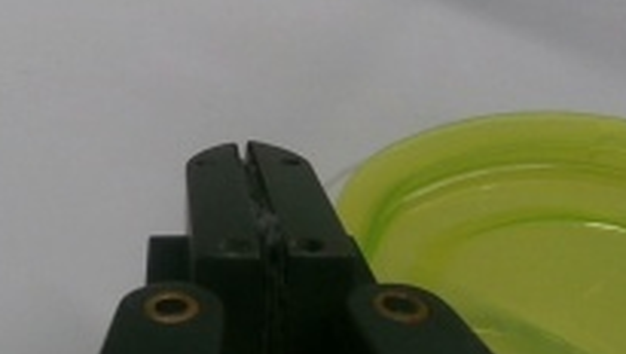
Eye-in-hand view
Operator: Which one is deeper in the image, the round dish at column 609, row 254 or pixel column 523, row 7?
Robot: Pixel column 523, row 7
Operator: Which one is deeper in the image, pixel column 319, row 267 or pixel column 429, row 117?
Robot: Pixel column 429, row 117
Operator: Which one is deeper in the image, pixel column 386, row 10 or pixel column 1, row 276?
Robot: Pixel column 386, row 10
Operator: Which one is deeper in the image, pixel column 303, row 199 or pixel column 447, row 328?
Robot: Pixel column 303, row 199
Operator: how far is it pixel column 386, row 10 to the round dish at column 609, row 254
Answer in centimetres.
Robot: 9.8 cm
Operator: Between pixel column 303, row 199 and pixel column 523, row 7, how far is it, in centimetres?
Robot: 16.3 cm
